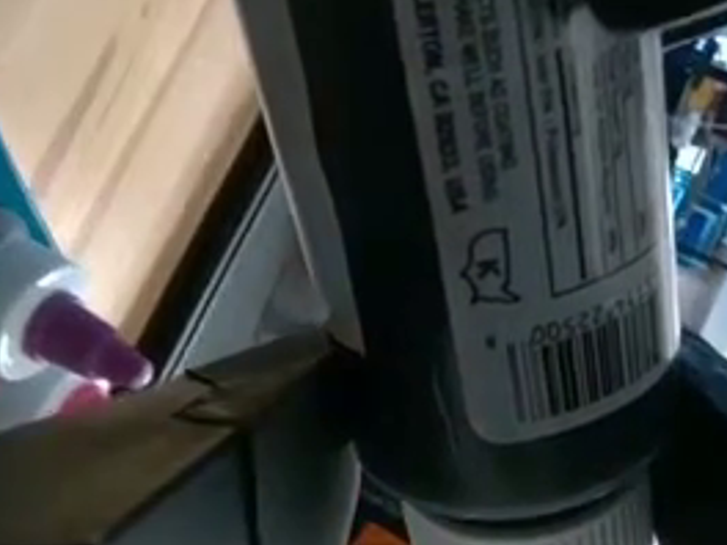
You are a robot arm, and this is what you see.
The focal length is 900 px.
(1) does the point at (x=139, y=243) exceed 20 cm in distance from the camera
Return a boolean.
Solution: True
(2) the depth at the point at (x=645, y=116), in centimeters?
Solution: 7.6 cm.
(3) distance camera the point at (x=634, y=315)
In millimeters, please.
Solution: 82 mm.
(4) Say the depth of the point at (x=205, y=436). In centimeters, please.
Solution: 6.5 cm.
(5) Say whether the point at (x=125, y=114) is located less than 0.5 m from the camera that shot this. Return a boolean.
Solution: True
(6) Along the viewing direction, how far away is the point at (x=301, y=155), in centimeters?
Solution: 7.9 cm.
